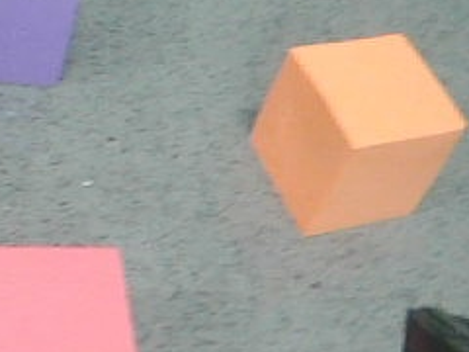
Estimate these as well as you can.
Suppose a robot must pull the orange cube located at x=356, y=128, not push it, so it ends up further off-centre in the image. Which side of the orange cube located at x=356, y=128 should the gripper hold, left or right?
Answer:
right
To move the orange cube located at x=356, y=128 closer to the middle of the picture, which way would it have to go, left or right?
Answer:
left
